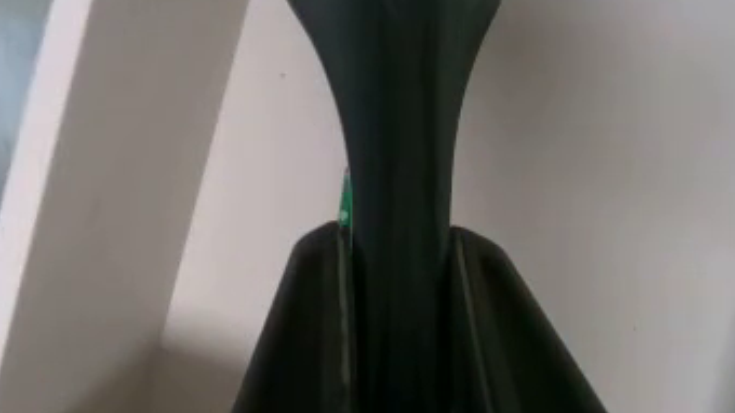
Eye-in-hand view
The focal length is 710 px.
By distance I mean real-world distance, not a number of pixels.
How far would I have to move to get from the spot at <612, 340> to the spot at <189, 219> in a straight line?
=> 24.3 centimetres
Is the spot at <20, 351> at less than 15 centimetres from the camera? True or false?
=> False
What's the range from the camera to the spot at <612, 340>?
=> 36.1 centimetres
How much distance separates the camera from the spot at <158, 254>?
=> 39.0 centimetres
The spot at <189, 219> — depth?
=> 41.3 centimetres
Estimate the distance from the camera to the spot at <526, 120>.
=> 38.9 centimetres
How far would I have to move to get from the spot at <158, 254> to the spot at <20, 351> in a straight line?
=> 10.6 centimetres
